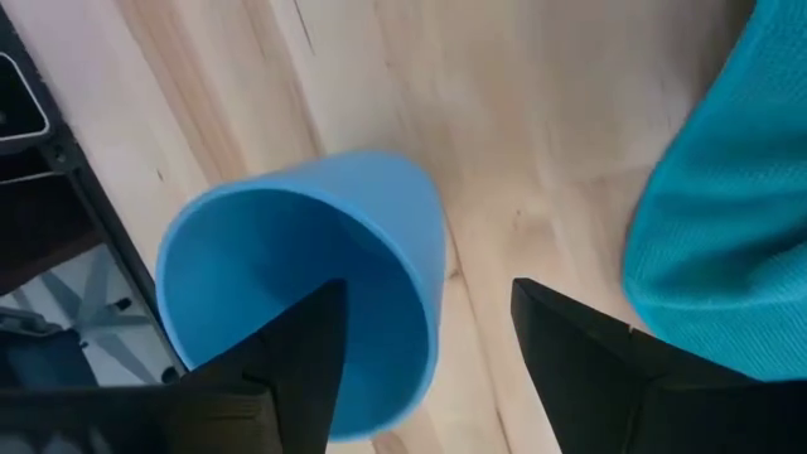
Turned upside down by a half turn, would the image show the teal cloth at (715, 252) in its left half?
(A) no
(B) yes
(B)
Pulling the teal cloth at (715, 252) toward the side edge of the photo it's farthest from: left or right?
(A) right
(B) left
(B)
